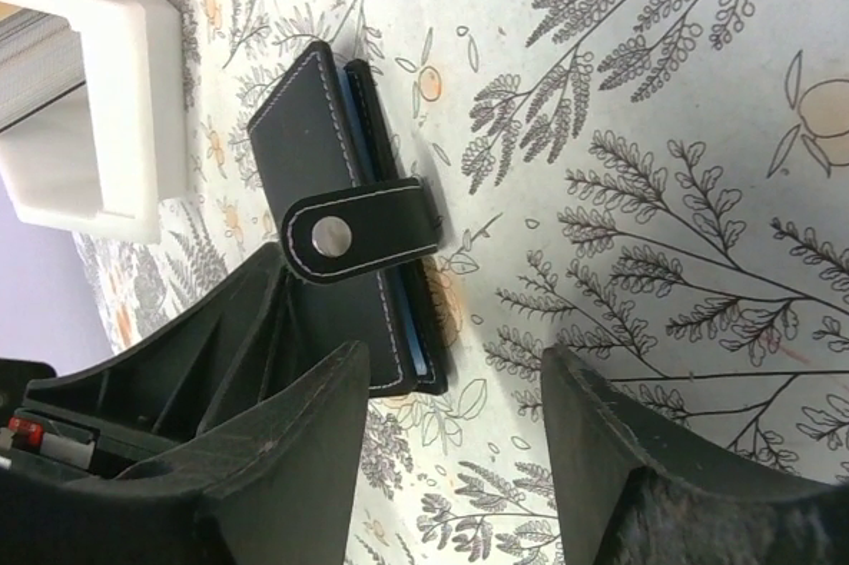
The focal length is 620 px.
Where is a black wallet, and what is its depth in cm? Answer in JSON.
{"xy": [352, 213], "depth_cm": 16.4}
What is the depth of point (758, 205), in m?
0.11
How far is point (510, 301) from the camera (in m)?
0.16
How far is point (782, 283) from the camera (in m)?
0.11
